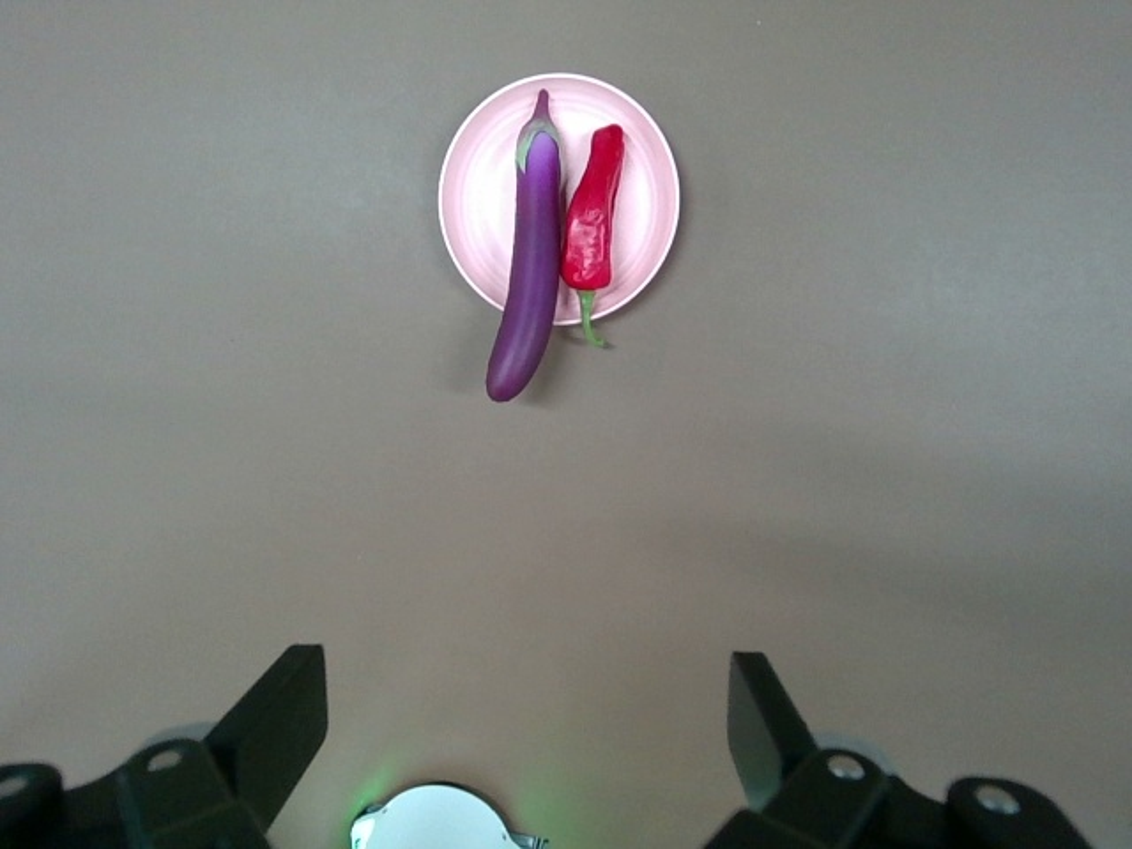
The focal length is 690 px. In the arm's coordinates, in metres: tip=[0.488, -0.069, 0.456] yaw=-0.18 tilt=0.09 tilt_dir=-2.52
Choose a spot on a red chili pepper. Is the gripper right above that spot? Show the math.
Red chili pepper: at (588, 264)
Going straight down, the gripper lands at: (592, 422)
Error right in the image ≈ 0.001 m
Error up in the image ≈ 0.134 m
Image right, in the arm's axes = (cos(yaw), sin(yaw)) = (cos(-0.18), sin(-0.18)) = (0.984, -0.179)
Image up, in the arm's axes = (-sin(yaw), cos(yaw)) = (0.179, 0.984)
Move = error right × image right + error up × image up = 0.001 × (0.984, -0.179) + 0.134 × (0.179, 0.984) = (0.025, 0.132) m
New position = tip + move = (0.488, -0.069) + (0.025, 0.132) = (0.513, 0.063) m
Length of the move = √(0.025² + 0.132²) = 0.134 m
Lined up (within 0.02 m)? 0.134 ≥ 0.02, so no
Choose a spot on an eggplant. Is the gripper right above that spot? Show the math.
Eggplant: at (536, 248)
Going straight down, the gripper lands at: (592, 422)
Error right in the image ≈ -0.039 m
Error up in the image ≈ 0.146 m
Image right, in the arm's axes = (cos(yaw), sin(yaw)) = (cos(-0.18), sin(-0.18)) = (0.984, -0.179)
Image up, in the arm's axes = (-sin(yaw), cos(yaw)) = (0.179, 0.984)
Move = error right × image right + error up × image up = -0.039 × (0.984, -0.179) + 0.146 × (0.179, 0.984) = (-0.012, 0.151) m
New position = tip + move = (0.488, -0.069) + (-0.012, 0.151) = (0.476, 0.082) m
Length of the move = √((-0.012)² + 0.151²) = 0.151 m
Lined up (within 0.02 m)? 0.151 ≥ 0.02, so no
